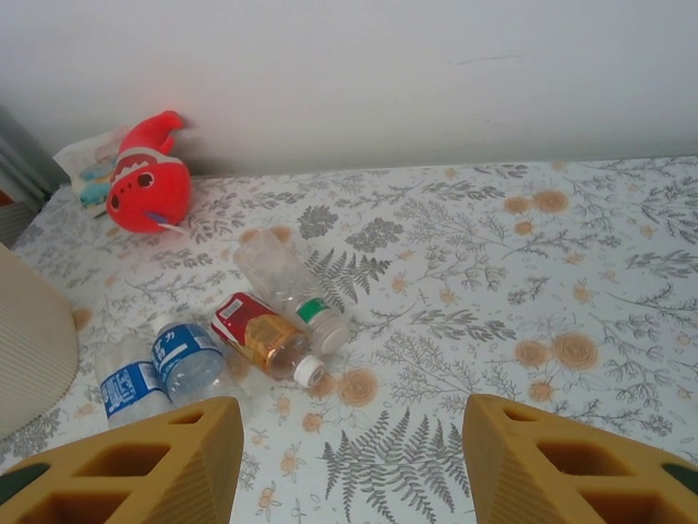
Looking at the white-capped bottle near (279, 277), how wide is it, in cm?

Roughly 5 cm.

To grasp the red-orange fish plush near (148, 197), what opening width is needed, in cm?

Roughly 11 cm.

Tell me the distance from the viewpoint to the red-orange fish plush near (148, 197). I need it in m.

Roughly 0.59 m.

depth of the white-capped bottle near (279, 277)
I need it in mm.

Roughly 489 mm.

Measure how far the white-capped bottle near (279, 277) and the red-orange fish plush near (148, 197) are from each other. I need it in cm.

Roughly 25 cm.

